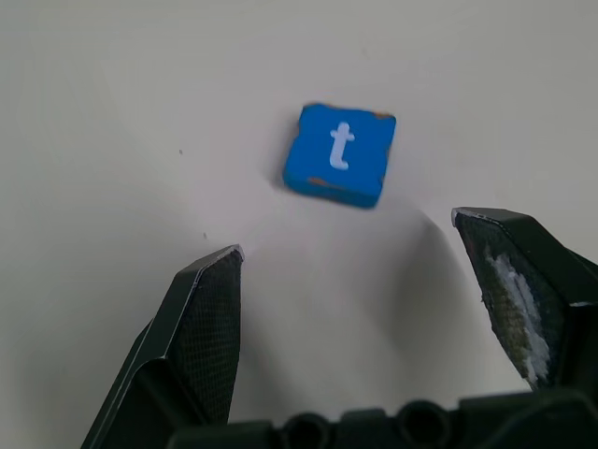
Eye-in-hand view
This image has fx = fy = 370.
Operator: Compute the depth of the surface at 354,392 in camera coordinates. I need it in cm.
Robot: I'd estimate 9.7 cm.
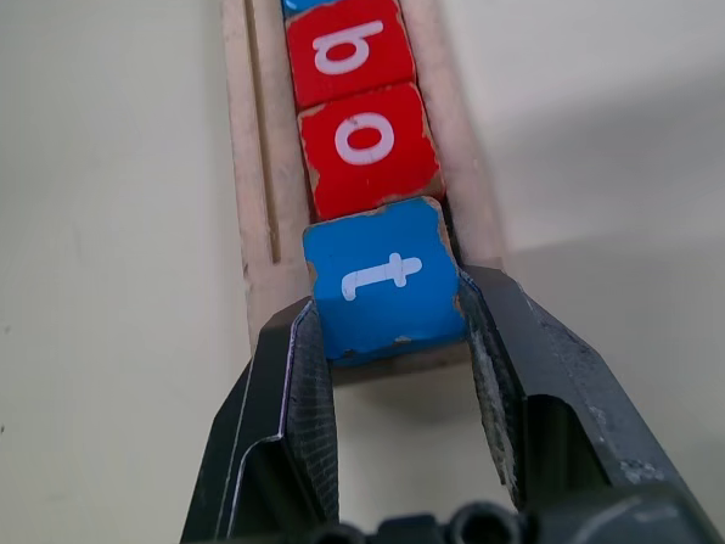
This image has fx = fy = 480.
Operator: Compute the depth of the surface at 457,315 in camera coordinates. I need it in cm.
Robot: I'd estimate 9.3 cm.
